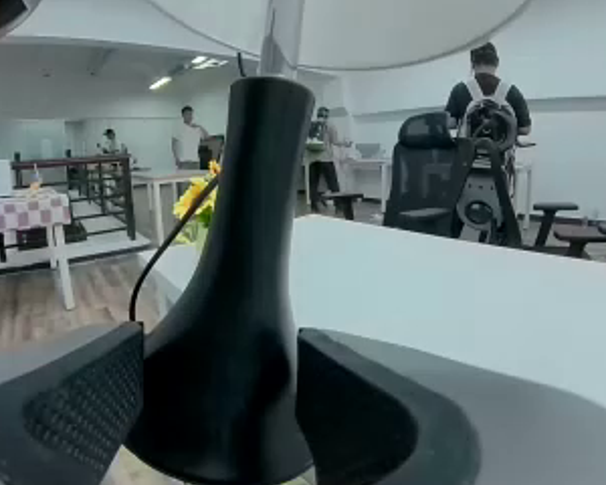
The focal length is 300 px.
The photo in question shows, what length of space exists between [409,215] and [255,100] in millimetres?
1173

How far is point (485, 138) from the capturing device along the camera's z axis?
125.6cm

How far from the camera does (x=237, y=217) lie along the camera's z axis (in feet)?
0.331

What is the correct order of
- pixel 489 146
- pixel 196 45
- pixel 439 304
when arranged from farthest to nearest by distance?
pixel 196 45 → pixel 489 146 → pixel 439 304

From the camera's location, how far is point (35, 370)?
5.8cm

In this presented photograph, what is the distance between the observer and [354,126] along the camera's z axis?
14.878ft

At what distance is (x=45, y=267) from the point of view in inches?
84.11

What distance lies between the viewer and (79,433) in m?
0.066

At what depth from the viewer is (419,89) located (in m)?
3.719

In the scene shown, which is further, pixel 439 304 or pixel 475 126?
pixel 475 126

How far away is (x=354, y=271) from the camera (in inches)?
24.45

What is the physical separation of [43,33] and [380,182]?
4.402 meters

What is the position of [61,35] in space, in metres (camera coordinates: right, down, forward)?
(-2.153, -1.880, 1.807)

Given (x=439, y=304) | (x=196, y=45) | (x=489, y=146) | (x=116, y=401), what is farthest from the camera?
(x=196, y=45)

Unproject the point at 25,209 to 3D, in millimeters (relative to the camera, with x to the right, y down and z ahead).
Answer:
(-1557, -128, 1276)

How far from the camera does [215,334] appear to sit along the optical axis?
3.97 inches

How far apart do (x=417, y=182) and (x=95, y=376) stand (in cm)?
164.2

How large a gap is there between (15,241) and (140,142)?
2.461m

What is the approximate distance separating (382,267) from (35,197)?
1955 millimetres

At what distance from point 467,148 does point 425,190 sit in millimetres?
281

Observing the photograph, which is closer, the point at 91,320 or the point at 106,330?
the point at 106,330

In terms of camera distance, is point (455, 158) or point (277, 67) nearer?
point (277, 67)

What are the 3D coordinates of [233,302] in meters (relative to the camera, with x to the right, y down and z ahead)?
(-0.023, 0.020, 0.102)
